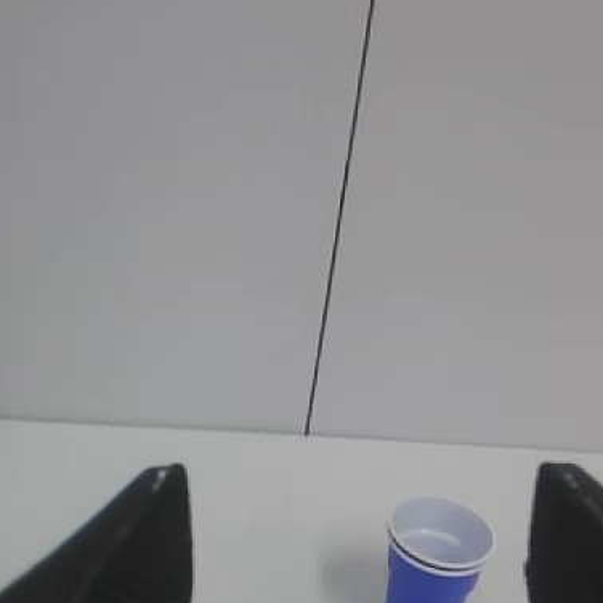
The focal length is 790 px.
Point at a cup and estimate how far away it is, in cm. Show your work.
Pixel: (438, 541)
Endpoints: (388, 556), (469, 593)
Size in pixels = sqrt((469 - 388)^2 + (593 - 556)^2) = 89 px
Physical size ≈ 5.8 cm
Distance = focal length * physical size / size in pixels = 790 * 5.8 / 89 = 51.5 cm
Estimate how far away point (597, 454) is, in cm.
82.2
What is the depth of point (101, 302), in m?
0.70
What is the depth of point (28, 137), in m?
0.64
